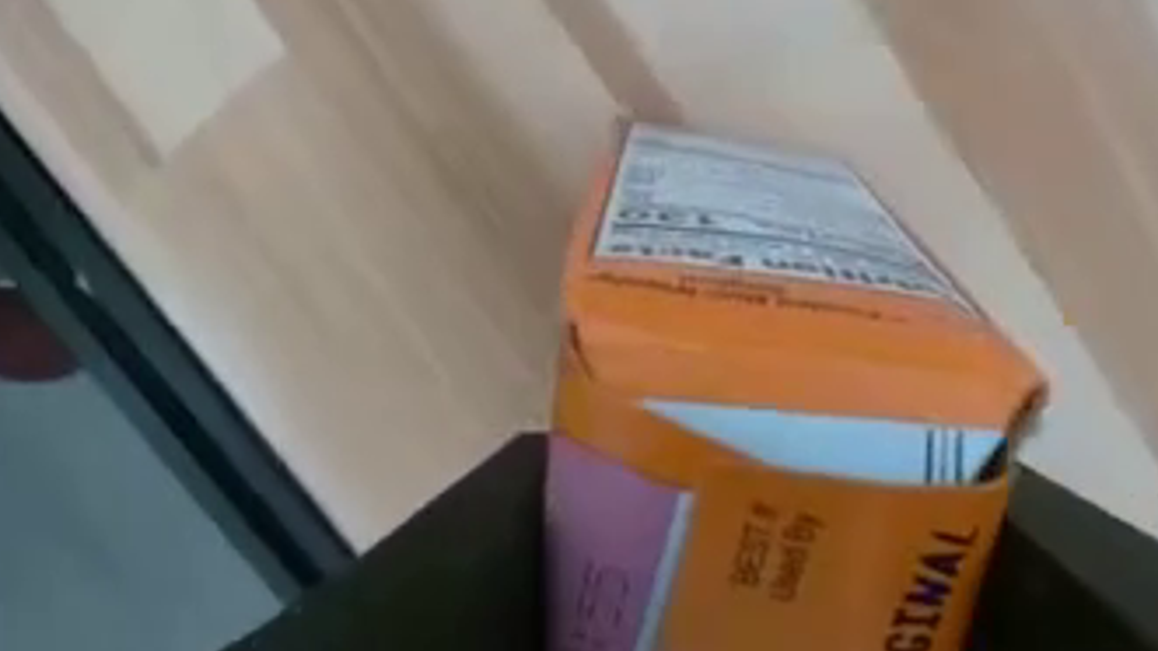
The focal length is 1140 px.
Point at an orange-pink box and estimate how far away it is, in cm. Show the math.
Position in the image: (774, 572)
Edges: (552, 515), (991, 550)
Size in pixels = √((991 − 552)² + (550 − 515)²) = 440 px
Real size ≈ 3.2 cm
Distance from the camera = focal length × real size / size in pixels = 1140 × 3.2 / 440 = 8.3 cm
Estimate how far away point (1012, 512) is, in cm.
8.6
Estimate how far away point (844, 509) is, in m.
0.077
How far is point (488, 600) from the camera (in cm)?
7.6
